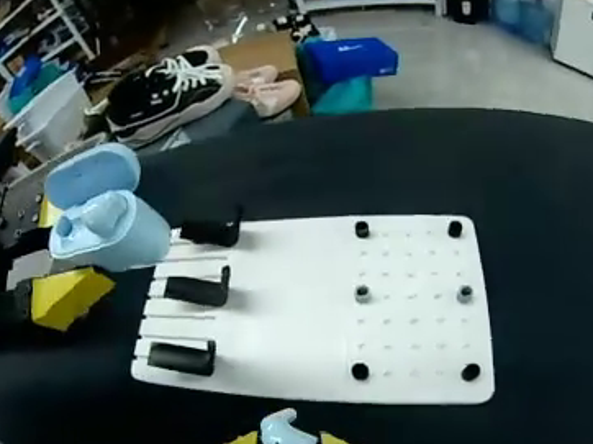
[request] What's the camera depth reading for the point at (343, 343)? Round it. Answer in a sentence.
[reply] The point at (343, 343) has a depth from the camera of 24 cm.
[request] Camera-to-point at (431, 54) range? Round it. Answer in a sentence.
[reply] The point at (431, 54) sits 199 cm from the camera.
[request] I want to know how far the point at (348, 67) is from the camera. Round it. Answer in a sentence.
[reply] The depth of the point at (348, 67) is 124 cm.
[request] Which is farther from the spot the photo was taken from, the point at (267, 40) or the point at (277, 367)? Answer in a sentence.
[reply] Of the pair the point at (267, 40) and the point at (277, 367), the one farther out is the point at (267, 40).
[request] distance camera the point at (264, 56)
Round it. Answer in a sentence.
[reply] Seen from the camera, the point at (264, 56) lies at a depth of 111 cm.
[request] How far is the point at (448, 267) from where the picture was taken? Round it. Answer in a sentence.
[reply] The point at (448, 267) sits 26 cm from the camera.
